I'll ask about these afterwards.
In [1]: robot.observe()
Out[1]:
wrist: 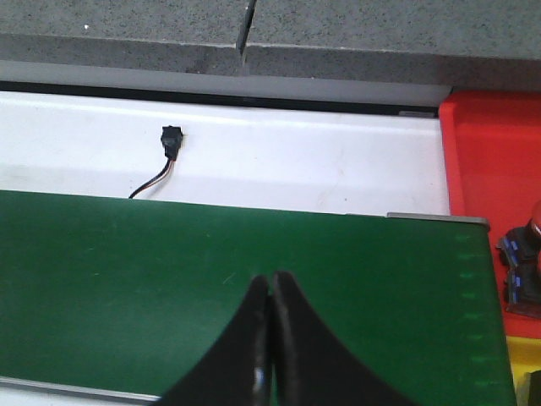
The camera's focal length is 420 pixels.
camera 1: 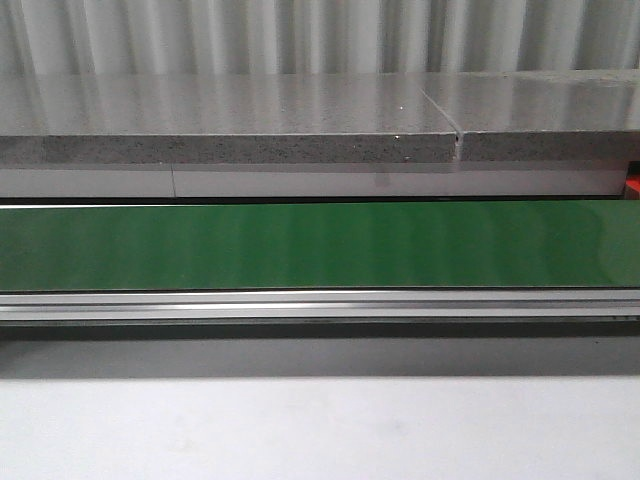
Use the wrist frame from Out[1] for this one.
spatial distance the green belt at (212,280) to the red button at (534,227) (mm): 251
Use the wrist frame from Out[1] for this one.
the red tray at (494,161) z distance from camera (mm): 435
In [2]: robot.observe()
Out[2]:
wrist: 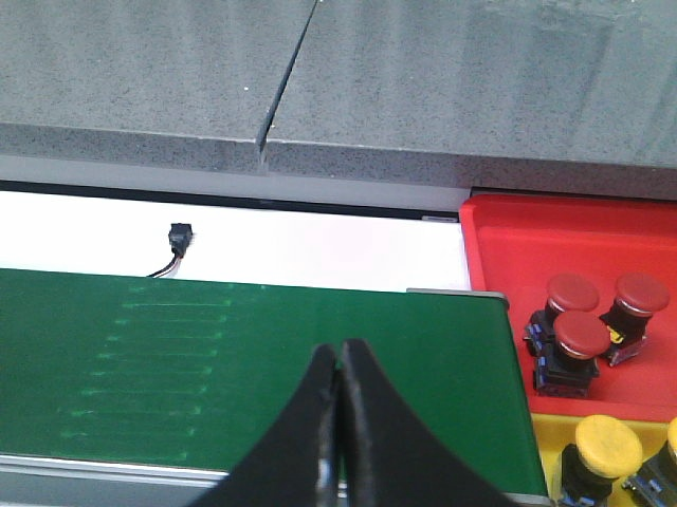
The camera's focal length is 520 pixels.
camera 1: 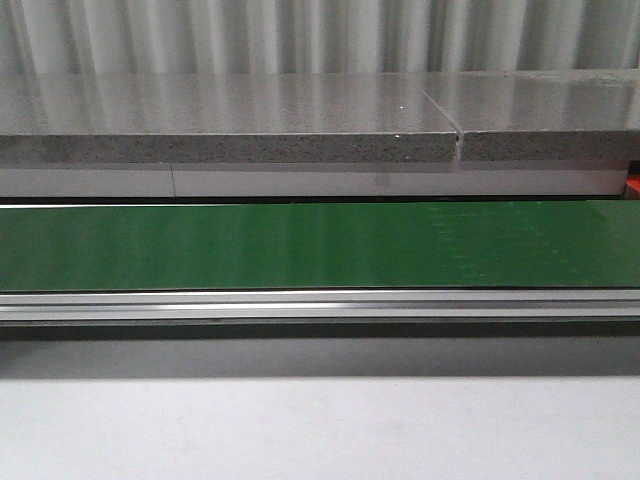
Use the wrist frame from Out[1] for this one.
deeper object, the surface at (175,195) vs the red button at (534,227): surface at (175,195)
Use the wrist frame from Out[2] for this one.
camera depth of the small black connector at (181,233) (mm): 536
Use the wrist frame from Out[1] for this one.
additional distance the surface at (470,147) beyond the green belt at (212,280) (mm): 130
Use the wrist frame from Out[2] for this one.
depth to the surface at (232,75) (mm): 622
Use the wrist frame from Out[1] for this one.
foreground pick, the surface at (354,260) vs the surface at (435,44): surface at (354,260)
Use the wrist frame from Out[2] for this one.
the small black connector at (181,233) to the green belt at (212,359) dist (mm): 212
